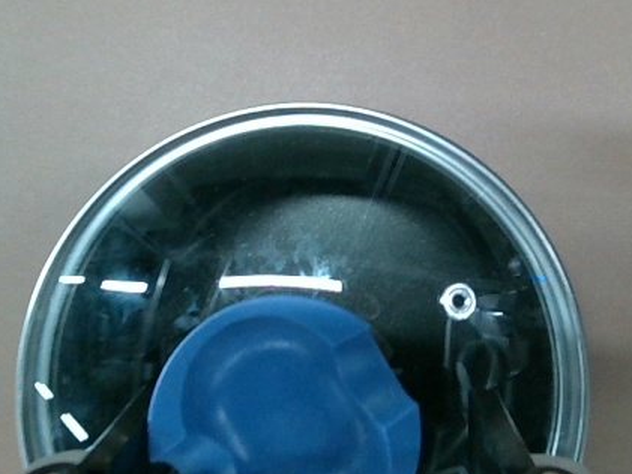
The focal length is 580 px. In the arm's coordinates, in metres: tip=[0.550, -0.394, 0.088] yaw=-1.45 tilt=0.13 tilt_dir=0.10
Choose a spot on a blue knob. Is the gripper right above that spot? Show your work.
Blue knob: at (288, 413)
Spot straight below the gripper: (322, 406)
Error right in the image ≈ -0.005 m
Error up in the image ≈ 0.009 m
Image right, in the arm's axes = (cos(yaw), sin(yaw)) = (cos(-1.45), sin(-1.45)) = (0.121, -0.993)
Image up, in the arm's axes = (-sin(yaw), cos(yaw)) = (0.993, 0.121)
Move = error right × image right + error up × image up = -0.005 × (0.121, -0.993) + 0.009 × (0.993, 0.121) = (0.008, 0.006) m
Goal = tip + move = (0.550, -0.394) + (0.008, 0.006) = (0.558, -0.388) m
Distance to move = √(0.008² + 0.006²) = 0.010 m
Lined up (within 0.02 m)? 0.010 < 0.02, so yes
